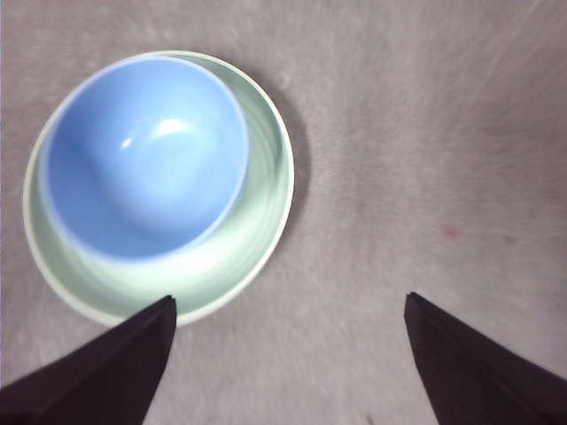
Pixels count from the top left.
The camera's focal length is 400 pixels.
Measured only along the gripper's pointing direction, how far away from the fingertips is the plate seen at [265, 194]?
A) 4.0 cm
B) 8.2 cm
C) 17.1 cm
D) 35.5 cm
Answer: C) 17.1 cm
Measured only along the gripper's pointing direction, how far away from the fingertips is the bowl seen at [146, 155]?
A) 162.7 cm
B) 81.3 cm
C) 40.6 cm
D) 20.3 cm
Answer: D) 20.3 cm
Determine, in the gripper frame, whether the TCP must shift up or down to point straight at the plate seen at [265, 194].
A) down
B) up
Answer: A) down
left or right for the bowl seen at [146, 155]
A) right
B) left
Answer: B) left
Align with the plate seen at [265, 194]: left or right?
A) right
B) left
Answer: B) left
